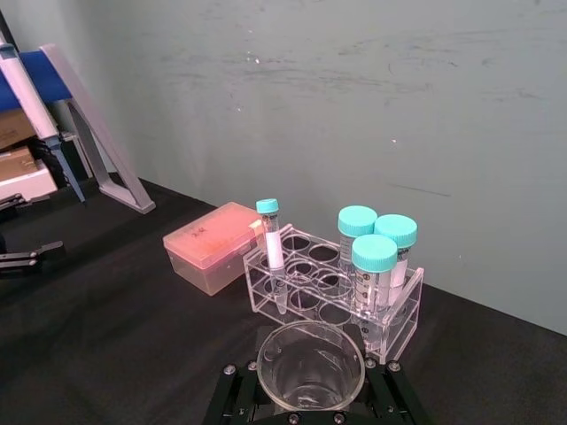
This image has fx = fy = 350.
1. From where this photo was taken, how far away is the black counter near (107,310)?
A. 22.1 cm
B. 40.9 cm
B.
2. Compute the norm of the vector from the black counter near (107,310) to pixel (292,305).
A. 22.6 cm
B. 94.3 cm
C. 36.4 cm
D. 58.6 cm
A.
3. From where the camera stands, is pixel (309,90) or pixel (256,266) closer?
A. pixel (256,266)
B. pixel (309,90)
A.
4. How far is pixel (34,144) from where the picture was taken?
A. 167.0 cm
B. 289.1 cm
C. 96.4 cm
A.
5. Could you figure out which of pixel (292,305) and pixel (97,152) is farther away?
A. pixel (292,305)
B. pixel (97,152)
B.
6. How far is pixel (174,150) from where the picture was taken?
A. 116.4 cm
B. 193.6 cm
A.
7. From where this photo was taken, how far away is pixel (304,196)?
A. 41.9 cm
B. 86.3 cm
B.
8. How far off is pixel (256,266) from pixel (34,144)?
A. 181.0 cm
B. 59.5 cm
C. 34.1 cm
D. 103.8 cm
A.
